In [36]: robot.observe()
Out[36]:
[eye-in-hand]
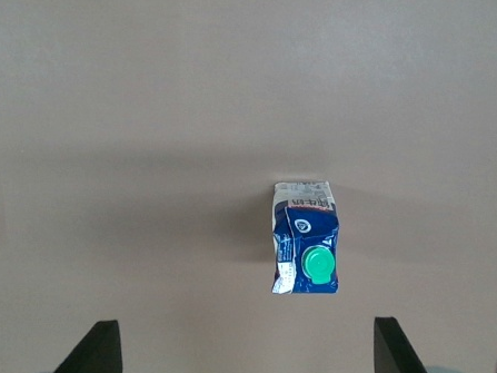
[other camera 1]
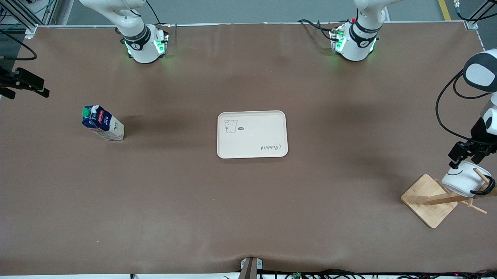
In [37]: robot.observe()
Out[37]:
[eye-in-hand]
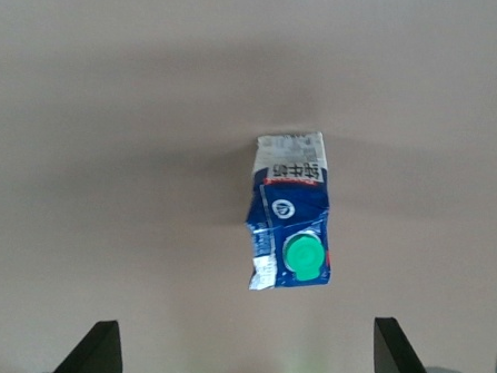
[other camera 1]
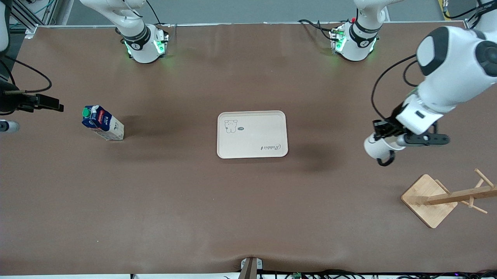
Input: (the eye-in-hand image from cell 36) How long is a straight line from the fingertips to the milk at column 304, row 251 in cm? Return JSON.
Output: {"answer_cm": 26.2}
